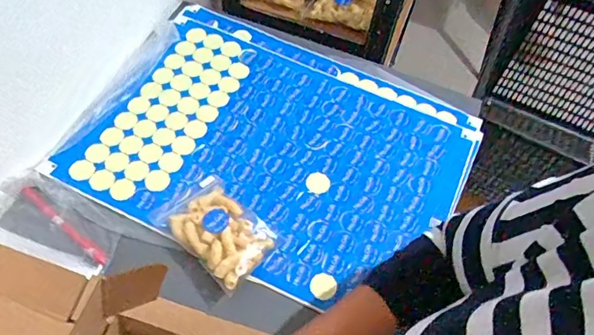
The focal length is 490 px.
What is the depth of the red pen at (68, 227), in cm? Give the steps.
Edges: (25, 187), (106, 263)
True size across the line of sight ~ 12.6 cm
Size in the image = sqrt((106 - 25)**2 + (263 - 187)**2) = 111 px
Depth = focal length * true size / size in the image = 490 * 12.6 / 111 = 55.6 cm
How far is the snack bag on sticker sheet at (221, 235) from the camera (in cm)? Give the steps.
Edges: (181, 194), (256, 267)
True size across the line of sight ~ 12.0 cm
Size in the image = sqrt((256 - 181)**2 + (267 - 194)**2) = 105 px
Depth = focal length * true size / size in the image = 490 * 12.0 / 105 = 56.0 cm
